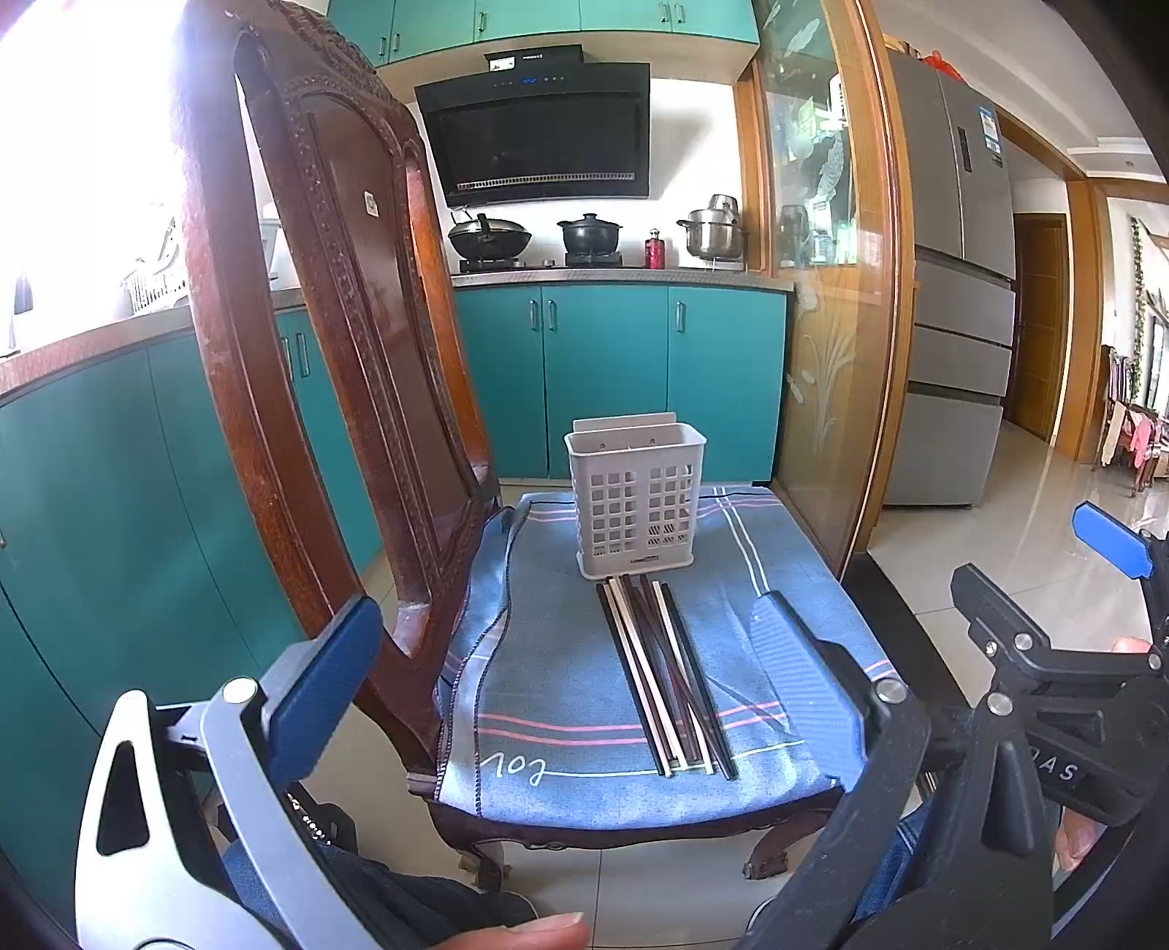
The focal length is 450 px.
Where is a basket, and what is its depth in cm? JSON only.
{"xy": [635, 466], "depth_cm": 45.1}
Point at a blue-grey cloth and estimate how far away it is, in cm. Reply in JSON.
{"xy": [541, 734], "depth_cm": 30.3}
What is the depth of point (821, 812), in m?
0.236
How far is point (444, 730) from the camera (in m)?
0.292
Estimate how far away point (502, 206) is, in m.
1.671
